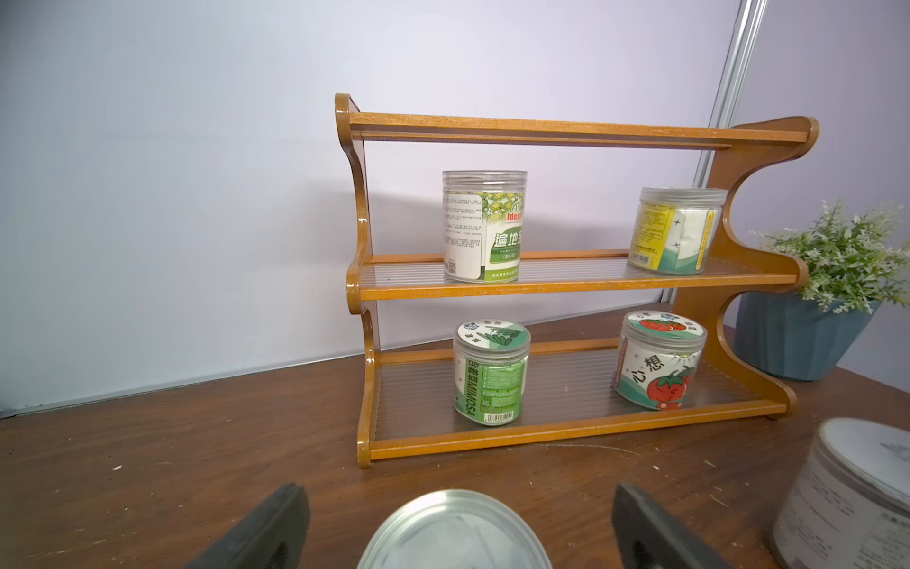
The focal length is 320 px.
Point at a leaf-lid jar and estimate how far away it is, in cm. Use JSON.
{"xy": [493, 375], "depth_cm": 32.2}
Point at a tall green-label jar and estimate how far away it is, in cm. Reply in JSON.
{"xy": [485, 226], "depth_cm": 30.3}
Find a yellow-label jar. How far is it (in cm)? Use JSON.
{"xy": [677, 232], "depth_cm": 34.8}
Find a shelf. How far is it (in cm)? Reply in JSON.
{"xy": [565, 288], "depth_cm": 31.3}
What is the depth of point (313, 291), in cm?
49.7
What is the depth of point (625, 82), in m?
0.56
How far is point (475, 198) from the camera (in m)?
0.30
